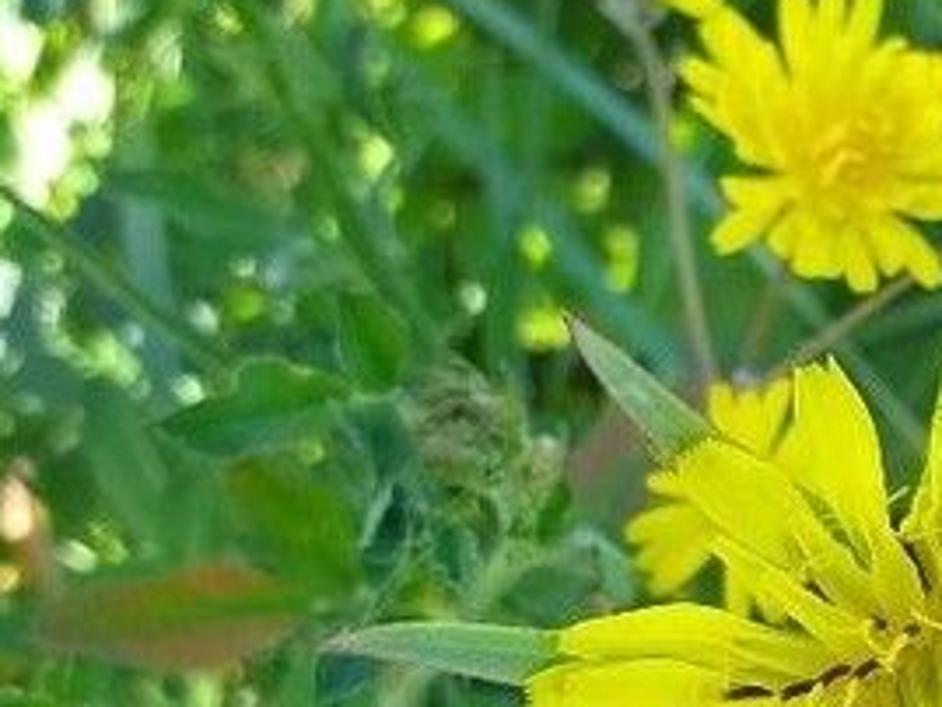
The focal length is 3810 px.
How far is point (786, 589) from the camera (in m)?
0.260
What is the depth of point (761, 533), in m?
0.259
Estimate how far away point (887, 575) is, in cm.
26.2
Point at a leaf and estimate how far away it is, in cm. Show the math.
Position in the image: (173, 617)
Endpoints: (36, 628), (299, 610)
Size in the image = sqrt((299 - 36)**2 + (628 - 610)**2) = 264 px
Real size ~ 2.1 cm
Depth = focal length * real size / size in the image = 3810 * 2.1 / 264 = 30.3 cm
